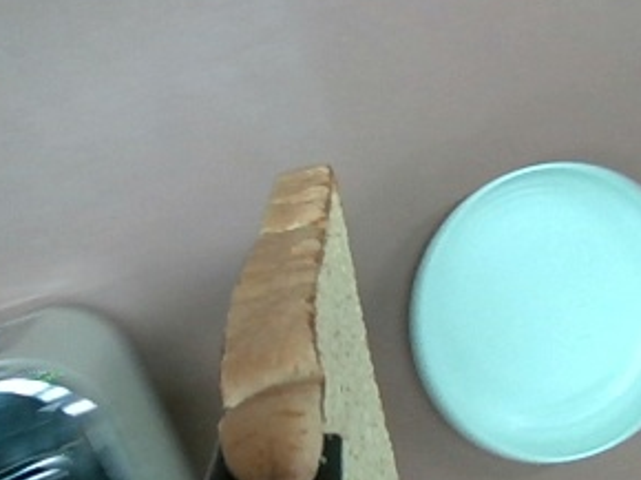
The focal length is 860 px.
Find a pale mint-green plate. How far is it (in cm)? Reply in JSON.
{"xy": [553, 326], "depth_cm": 58.9}
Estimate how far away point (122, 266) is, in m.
0.54
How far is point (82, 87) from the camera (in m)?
0.54
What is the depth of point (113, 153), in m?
0.54
